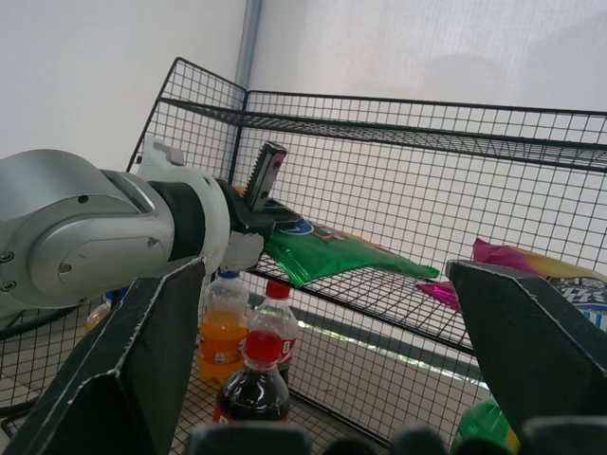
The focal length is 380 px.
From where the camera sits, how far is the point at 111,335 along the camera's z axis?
6.4 centimetres

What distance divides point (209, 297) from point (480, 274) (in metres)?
0.404

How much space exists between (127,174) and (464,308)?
0.566 ft

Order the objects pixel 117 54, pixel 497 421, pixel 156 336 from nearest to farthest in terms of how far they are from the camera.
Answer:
pixel 156 336 → pixel 497 421 → pixel 117 54

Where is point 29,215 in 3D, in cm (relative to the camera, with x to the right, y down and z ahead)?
(-10.2, -0.4, 13.9)

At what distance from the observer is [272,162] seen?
23.1cm

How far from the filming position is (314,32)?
77.6 cm

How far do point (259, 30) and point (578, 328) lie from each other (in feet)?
3.006

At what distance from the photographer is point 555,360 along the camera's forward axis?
6.5cm

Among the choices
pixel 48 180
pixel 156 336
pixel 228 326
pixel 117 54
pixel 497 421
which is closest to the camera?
pixel 156 336

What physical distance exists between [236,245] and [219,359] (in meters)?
0.258

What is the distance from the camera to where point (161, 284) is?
76 mm

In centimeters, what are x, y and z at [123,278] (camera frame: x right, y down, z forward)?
(-8.6, 2.5, 18.1)

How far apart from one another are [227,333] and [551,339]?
15.99 inches

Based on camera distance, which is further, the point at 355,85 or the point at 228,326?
the point at 355,85

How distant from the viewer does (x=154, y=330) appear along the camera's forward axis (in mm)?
69

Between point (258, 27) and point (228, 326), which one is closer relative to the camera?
point (228, 326)

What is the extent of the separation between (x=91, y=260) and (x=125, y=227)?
0.020 meters

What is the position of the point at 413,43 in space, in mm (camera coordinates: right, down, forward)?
(208, -337, 681)

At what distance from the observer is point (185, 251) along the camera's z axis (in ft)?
0.666

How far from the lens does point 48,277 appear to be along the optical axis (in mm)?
154

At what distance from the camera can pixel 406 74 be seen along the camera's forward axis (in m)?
0.687

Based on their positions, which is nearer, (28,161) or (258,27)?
(28,161)
